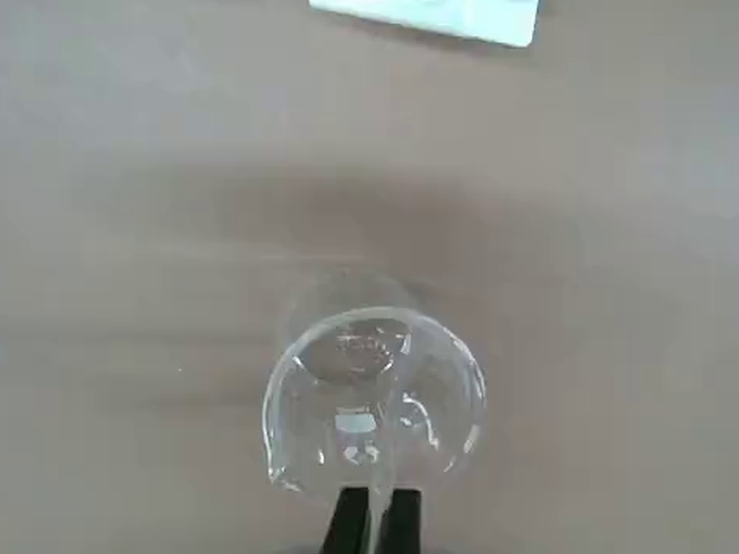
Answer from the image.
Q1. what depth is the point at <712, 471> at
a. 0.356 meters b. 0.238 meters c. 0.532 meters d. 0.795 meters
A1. a.

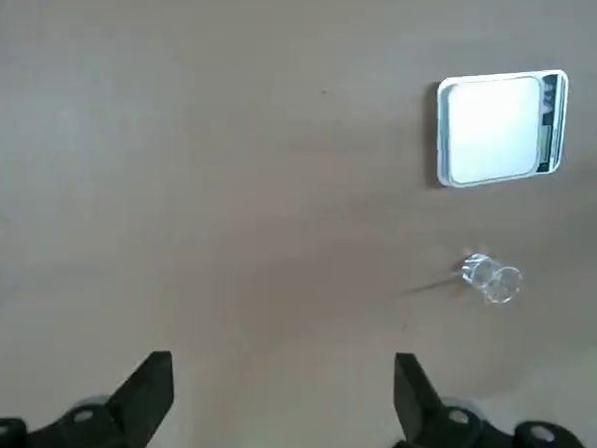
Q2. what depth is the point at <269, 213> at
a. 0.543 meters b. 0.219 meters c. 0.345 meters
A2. a.

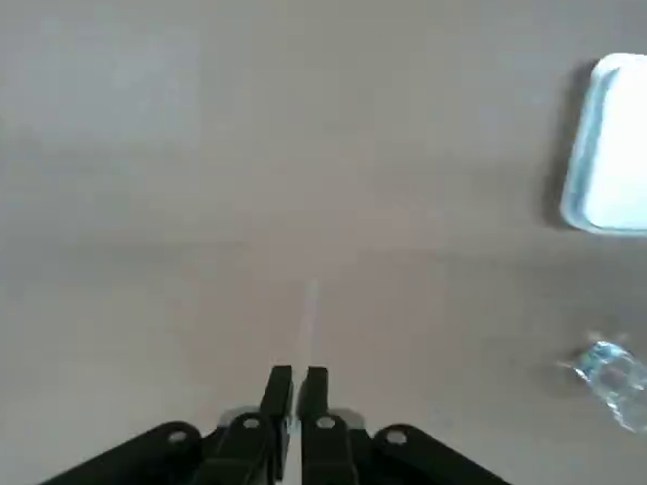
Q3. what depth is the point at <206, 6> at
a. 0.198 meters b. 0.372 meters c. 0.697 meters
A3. b.

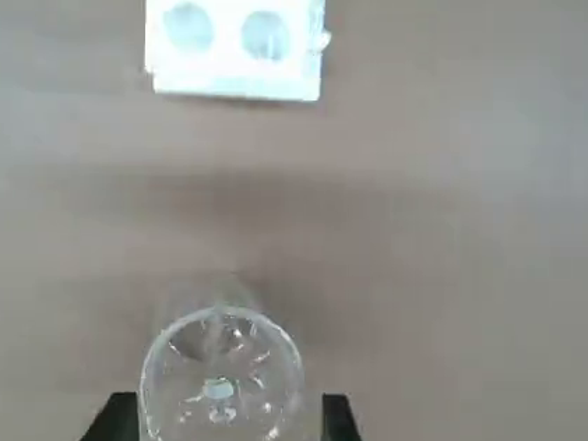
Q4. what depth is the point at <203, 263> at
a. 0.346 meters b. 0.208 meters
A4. a.

